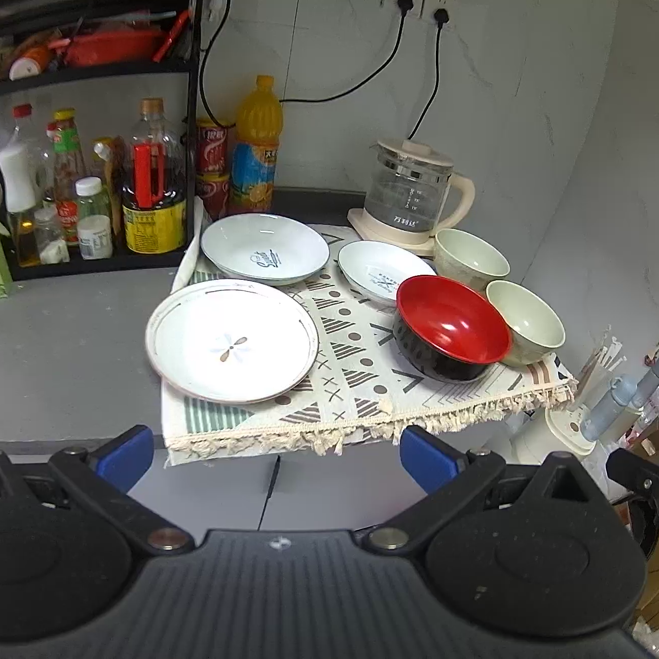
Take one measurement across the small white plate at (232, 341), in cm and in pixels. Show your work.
True size ≈ 19.4 cm
Edge pixels: (145, 341), (318, 341)
Size in pixels = 318 - 145 = 173 px
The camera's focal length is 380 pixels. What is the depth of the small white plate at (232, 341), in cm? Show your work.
Distance from the camera = focal length * true size / size in pixels = 380 * 19.4 / 173 = 42.6 cm
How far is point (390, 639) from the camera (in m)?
0.036
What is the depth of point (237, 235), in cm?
60.2
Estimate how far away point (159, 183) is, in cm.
48.1
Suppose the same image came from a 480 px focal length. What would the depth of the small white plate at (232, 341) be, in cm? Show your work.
Distance from the camera = focal length * true size / size in pixels = 480 * 19.4 / 173 = 53.8 cm
